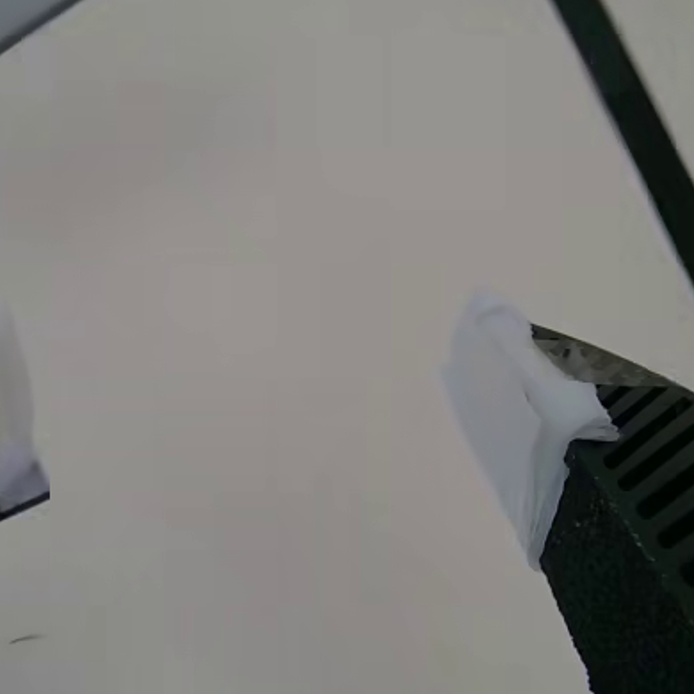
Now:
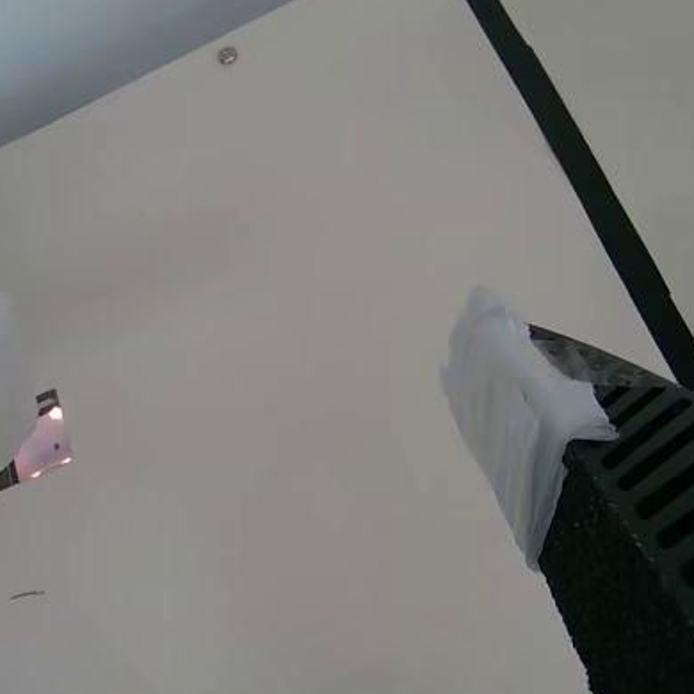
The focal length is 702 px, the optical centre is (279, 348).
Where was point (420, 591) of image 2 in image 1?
[450, 638]
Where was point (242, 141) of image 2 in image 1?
[203, 96]
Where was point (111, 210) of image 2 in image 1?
[52, 195]
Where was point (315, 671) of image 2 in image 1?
out of view
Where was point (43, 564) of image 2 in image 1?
[39, 608]
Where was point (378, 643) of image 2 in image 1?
[405, 690]
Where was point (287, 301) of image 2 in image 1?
[277, 308]
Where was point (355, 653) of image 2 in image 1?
out of view
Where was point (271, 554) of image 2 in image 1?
[283, 598]
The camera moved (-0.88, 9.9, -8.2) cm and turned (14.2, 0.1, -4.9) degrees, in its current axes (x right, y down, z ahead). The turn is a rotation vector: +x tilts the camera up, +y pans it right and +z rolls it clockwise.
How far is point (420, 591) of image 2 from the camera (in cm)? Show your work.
Same point in image 1: (450, 638)
Lens distortion: small
With the camera's turn undone = (450, 638) rotated by (-14.2, -0.1, 4.9) degrees = (438, 887)
Parallax in y = 887 - 591 = 296 px
Pixels from centre = 887 - 348 = 539 px
Depth = (focal length × move down - pixels from centre × move ahead) / parallax = (702 × 9.9 - 539 × (-8.2)) / 296 = (6949.8 - (-4419.8)) / 296 = 11369.6 / 296 = 38.4 cm
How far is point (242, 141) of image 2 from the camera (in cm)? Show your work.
Same point in image 1: (203, 96)
Lens distortion: small
With the camera's turn undone = (203, 96) rotated by (-14.2, -0.1, 4.9) degrees = (219, 274)
Parallax in y = 274 - 141 = 133 px
Pixels from centre = 274 - 348 = -74 px
Depth = (focal length × move down - pixels from centre × move ahead) / parallax = (702 × 9.9 - (-74) × (-8.2)) / 133 = (6949.8 - 606.8) / 133 = 6343 / 133 = 47.7 cm
